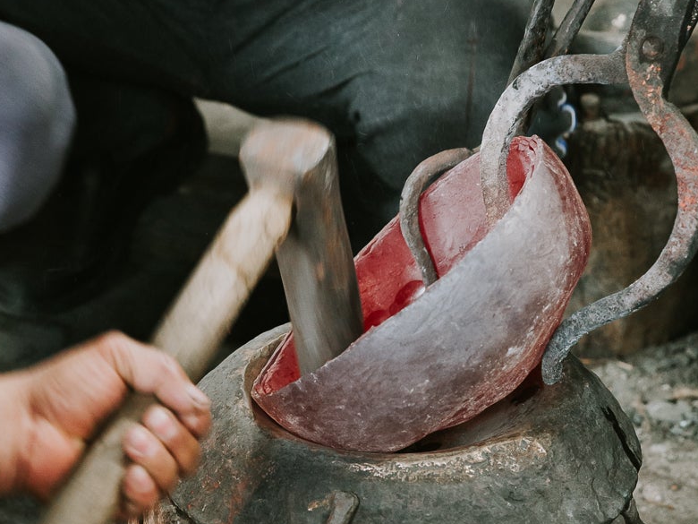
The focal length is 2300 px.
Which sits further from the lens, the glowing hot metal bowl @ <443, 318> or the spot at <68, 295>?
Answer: the spot at <68, 295>
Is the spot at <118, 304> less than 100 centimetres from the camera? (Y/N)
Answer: N
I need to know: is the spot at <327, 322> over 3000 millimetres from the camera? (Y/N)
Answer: N
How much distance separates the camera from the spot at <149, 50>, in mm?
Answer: about 2392 millimetres
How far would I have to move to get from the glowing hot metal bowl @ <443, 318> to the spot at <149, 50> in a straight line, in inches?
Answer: about 30.8 inches
